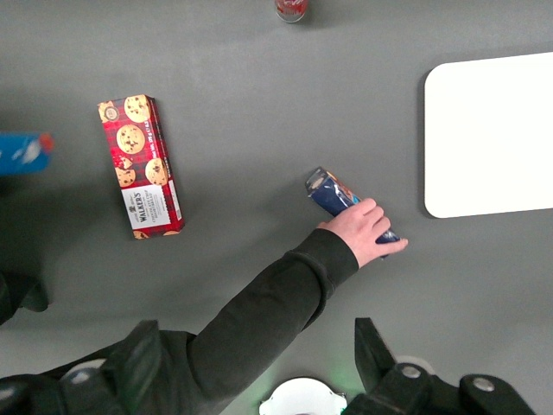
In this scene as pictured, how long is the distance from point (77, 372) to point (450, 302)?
2.254 ft

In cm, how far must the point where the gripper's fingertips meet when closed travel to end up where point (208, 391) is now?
25.5

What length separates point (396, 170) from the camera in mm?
574

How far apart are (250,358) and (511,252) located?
0.532 metres

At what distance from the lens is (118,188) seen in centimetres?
58.5

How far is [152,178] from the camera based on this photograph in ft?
1.792

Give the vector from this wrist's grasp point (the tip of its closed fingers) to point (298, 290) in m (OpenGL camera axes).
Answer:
(0.036, -0.045, -0.252)

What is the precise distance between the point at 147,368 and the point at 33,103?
59.2 cm

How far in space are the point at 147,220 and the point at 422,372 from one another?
0.541m

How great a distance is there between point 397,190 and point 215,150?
32.1 cm

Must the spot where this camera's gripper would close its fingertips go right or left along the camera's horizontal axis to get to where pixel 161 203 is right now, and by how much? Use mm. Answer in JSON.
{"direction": "left", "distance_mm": 185}

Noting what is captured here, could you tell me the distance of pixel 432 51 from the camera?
521mm

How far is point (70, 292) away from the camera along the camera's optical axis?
645 millimetres

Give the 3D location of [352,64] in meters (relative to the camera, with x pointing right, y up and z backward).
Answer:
(0.117, 0.233, -0.527)

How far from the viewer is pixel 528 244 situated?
61.4 cm

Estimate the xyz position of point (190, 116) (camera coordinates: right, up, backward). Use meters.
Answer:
(-0.146, 0.158, -0.552)

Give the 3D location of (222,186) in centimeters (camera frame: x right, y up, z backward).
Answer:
(-9.8, 4.5, -58.5)

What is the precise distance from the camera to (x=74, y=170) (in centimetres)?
57.7

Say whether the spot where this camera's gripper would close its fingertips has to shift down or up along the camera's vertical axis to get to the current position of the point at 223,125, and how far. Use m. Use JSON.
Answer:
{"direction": "up", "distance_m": 0.195}

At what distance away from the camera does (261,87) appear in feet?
1.769

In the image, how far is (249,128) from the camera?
0.557m

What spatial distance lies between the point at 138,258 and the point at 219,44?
40.1cm
